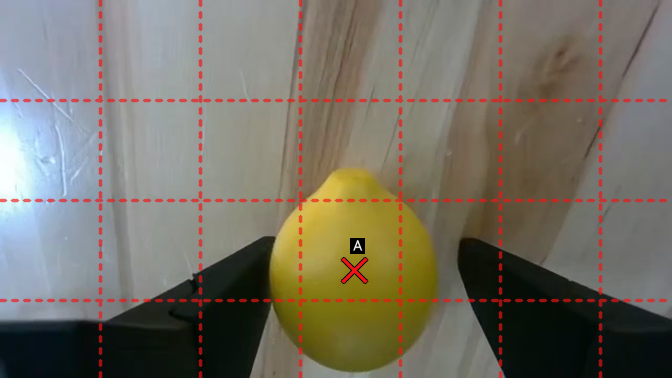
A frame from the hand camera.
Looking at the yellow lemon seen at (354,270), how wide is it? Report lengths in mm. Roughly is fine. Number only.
49
